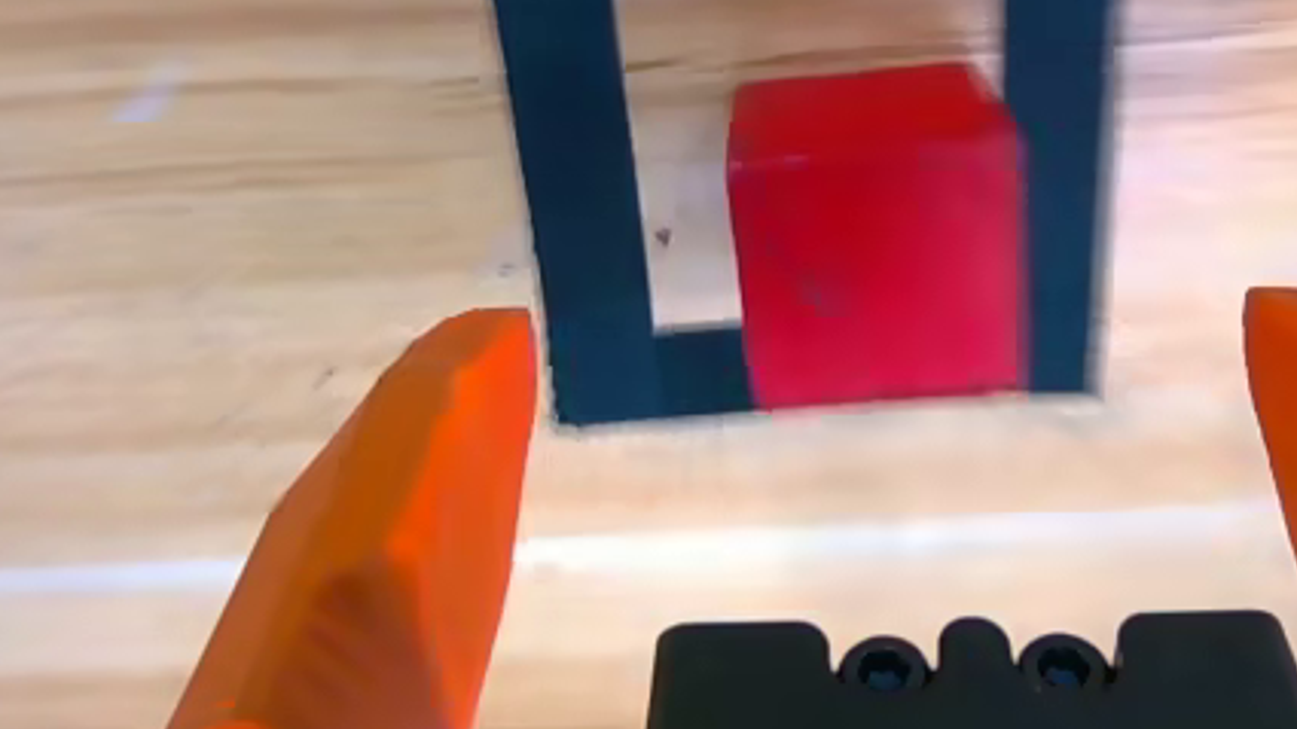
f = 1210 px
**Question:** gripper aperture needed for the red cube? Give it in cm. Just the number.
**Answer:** 3.9

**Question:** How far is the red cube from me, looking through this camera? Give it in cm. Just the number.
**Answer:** 16.9

